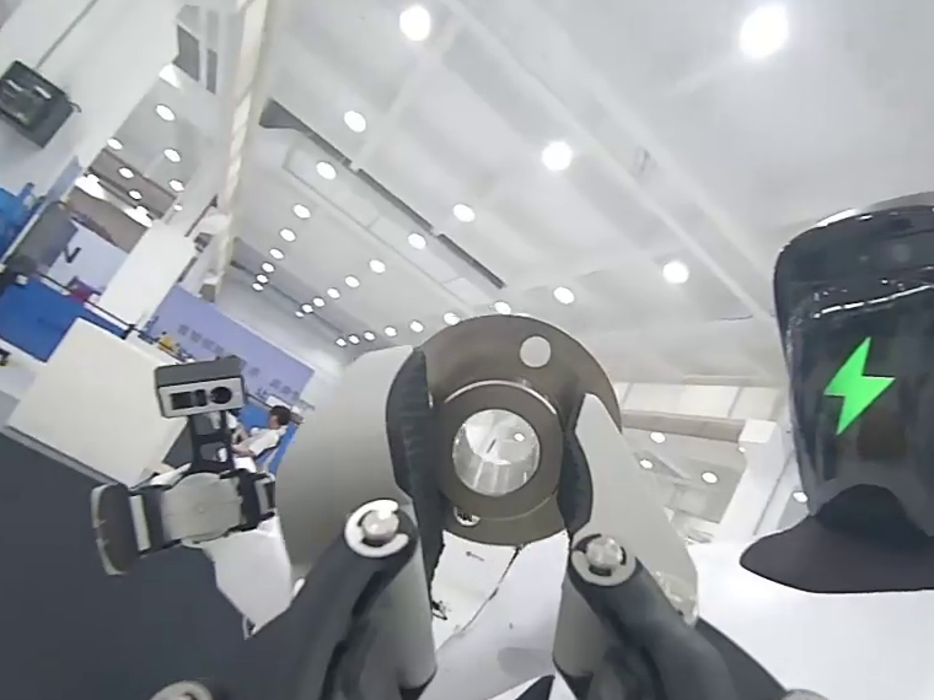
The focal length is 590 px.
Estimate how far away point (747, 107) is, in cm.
451.9
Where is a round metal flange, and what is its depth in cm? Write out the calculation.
Location: (519, 365)
Edges: (512, 316), (540, 538)
Size in the image = sqrt((540 - 512)**2 + (538 - 316)**2) = 224 px
Actual size ~ 5.1 cm
Depth = focal length * actual size / size in the image = 590 * 5.1 / 224 = 13.4 cm
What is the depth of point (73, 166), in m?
5.342
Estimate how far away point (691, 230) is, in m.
5.849
